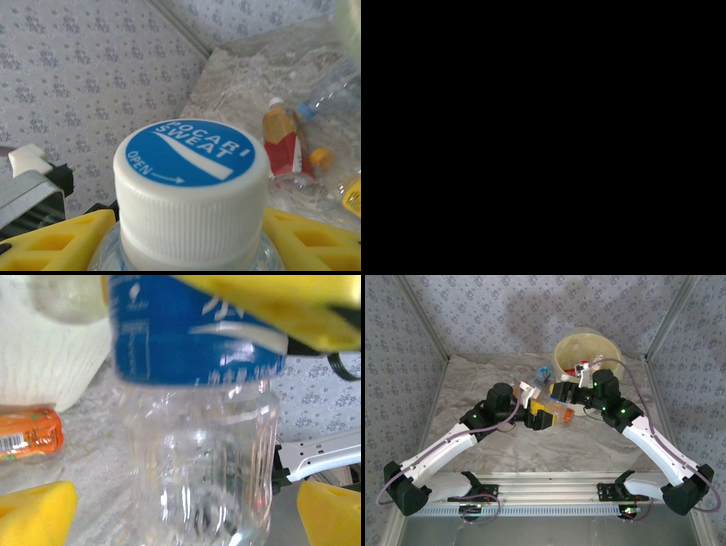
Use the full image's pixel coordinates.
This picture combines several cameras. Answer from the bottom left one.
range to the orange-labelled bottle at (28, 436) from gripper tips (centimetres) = 26.7
